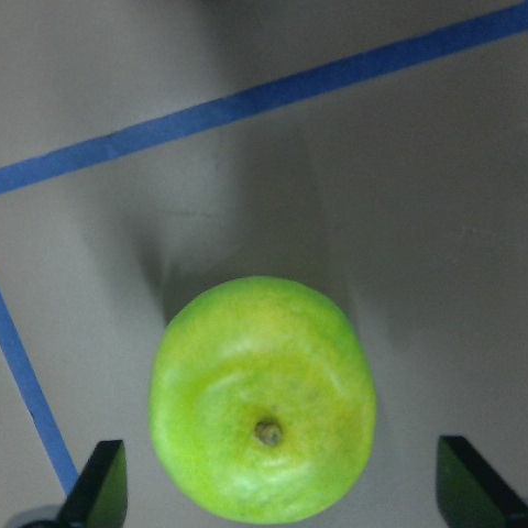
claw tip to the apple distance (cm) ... 2
